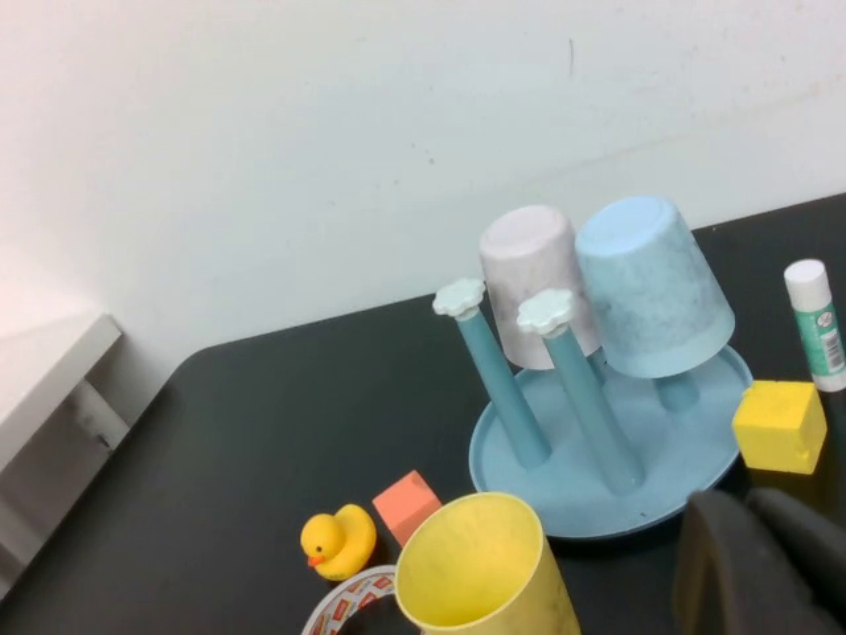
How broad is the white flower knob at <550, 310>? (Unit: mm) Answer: roughly 27 mm
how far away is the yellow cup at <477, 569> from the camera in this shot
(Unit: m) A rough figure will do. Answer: roughly 0.37 m
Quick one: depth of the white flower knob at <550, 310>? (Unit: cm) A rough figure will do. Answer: roughly 36 cm
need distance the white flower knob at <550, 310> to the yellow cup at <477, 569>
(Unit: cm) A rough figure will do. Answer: roughly 12 cm
